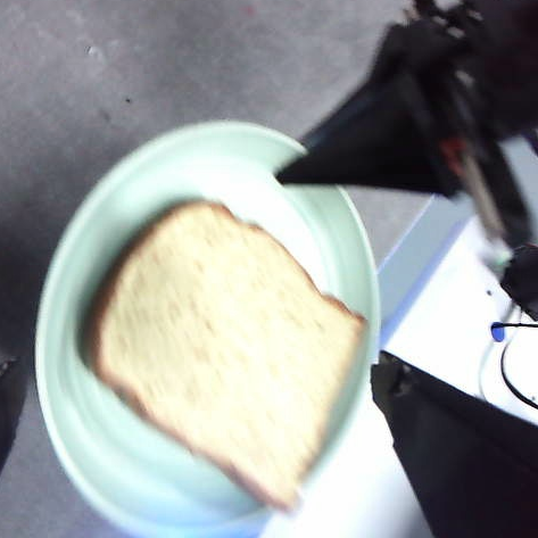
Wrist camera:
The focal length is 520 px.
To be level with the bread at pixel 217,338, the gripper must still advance 3.3 inches.
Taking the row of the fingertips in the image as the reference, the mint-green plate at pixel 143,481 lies below it.
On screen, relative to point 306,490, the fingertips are higher.
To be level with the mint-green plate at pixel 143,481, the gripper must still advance 2.4 inches.
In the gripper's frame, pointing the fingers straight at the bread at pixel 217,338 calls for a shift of 0.3 inches to the right and 1.4 inches down.
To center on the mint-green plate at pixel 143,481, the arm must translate left.
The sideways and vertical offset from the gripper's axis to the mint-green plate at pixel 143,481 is 1.0 inches to the left and 3.7 inches down.
